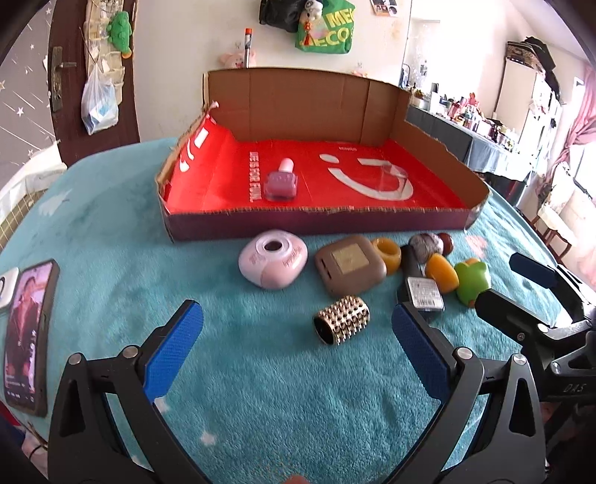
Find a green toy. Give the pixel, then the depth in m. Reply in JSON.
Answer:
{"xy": [471, 280], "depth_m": 0.158}

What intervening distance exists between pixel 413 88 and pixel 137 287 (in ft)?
6.202

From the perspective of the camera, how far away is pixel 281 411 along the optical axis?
105 millimetres

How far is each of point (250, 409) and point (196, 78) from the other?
4.904ft

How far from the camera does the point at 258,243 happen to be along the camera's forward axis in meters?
0.173

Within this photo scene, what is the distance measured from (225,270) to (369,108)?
0.385 m

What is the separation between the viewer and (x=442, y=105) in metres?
1.269

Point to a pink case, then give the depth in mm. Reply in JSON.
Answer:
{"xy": [273, 257], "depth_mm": 162}

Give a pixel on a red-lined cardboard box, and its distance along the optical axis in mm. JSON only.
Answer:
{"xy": [317, 223], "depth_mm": 195}

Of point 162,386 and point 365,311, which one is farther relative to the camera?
point 365,311

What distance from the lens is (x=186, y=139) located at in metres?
0.225

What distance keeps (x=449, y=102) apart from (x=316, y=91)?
167.5 cm

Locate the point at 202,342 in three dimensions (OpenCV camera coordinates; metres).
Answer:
(-0.061, 0.069, 0.131)

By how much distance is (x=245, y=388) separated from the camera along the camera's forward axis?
0.113 m

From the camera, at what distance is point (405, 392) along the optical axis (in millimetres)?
114

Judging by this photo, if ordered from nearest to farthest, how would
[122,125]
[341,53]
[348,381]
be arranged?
[348,381]
[122,125]
[341,53]

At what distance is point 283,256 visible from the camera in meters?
0.163

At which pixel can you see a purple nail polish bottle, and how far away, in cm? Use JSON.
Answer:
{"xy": [281, 184], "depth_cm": 24.3}

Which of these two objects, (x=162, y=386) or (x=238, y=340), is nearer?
(x=162, y=386)

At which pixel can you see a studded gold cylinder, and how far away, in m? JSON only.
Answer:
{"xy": [342, 319], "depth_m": 0.131}

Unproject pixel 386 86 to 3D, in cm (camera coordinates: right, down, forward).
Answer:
(16.9, -28.4, 33.8)

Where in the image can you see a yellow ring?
[387, 254]

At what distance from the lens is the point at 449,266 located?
162mm
